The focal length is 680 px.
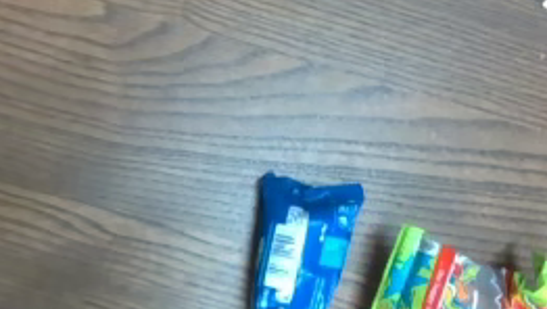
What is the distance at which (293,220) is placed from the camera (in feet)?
1.295

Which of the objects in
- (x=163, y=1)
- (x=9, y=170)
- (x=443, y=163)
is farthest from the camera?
(x=443, y=163)

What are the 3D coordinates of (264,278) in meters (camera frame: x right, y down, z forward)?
(-0.006, 0.071, 0.390)

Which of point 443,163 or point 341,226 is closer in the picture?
point 341,226

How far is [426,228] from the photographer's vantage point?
43.9cm

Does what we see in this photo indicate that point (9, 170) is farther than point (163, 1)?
No

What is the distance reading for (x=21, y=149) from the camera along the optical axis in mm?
392

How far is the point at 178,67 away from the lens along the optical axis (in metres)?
0.415

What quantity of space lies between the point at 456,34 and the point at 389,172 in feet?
0.327

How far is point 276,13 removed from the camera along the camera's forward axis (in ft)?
1.413

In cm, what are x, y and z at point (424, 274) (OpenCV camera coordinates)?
(8.3, 6.7, 39.0)

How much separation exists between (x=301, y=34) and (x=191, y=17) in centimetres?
7.0

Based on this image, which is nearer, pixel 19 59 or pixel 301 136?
pixel 19 59

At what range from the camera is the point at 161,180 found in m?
0.408

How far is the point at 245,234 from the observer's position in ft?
1.364

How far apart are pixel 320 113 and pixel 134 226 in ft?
0.442

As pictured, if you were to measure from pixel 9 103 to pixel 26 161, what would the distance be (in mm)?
37

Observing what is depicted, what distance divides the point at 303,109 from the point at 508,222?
150 millimetres

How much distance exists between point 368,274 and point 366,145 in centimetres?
8.0

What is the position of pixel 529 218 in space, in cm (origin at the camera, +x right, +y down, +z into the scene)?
(16.1, 4.1, 45.5)

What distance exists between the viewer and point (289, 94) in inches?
16.86

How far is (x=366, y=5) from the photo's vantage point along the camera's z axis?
0.443 meters

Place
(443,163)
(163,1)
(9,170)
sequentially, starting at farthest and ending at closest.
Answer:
(443,163)
(163,1)
(9,170)
